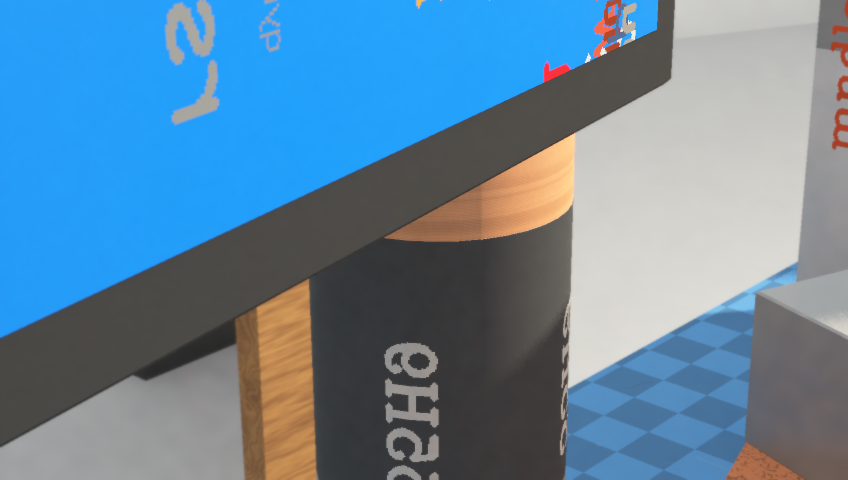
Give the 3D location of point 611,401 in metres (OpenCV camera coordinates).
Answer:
(0.058, 0.050, 0.460)

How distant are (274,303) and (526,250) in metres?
1.24

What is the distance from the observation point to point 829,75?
0.45 metres

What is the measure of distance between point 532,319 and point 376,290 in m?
0.03

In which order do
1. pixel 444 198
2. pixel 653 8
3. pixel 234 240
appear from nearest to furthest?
pixel 234 240
pixel 444 198
pixel 653 8

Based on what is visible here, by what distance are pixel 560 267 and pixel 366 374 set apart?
4.7cm

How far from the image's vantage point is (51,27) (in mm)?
138

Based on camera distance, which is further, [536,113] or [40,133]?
[536,113]

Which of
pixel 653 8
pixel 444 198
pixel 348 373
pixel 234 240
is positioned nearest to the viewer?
pixel 234 240

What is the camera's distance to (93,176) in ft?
0.48

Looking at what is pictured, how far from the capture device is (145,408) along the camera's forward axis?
2.06m

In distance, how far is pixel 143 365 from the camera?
0.16 meters

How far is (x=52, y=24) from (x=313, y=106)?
0.04 meters

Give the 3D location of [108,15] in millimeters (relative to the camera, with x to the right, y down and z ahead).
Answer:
(-31, -22, 144)

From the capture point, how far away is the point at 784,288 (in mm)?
415

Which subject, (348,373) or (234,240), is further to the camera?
(348,373)

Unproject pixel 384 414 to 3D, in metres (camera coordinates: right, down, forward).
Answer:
(-0.008, 0.037, 0.312)

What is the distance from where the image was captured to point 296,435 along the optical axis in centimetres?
160.5

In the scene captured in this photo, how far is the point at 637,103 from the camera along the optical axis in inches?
138.89

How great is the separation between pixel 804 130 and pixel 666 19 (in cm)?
314.8

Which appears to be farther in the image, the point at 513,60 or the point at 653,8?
the point at 653,8

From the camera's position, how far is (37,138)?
0.14m
